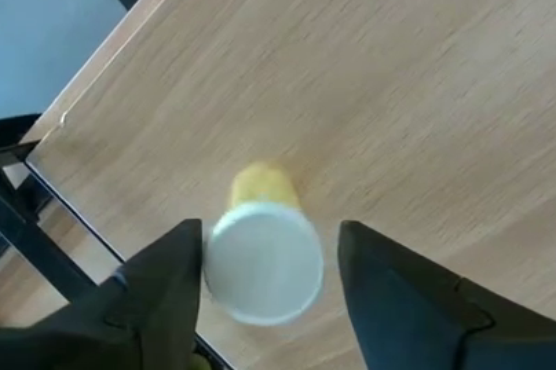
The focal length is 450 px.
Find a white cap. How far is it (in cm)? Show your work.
Location: (264, 256)
Endpoints: (263, 202), (263, 325)
Apparent size = 325 - 202 = 123 px
Actual size: about 2.7 cm
Depth = focal length * actual size / apparent size = 450 * 2.7 / 123 = 9.9 cm
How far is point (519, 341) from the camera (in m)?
0.052
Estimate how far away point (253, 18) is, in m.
0.146
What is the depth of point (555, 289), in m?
0.147
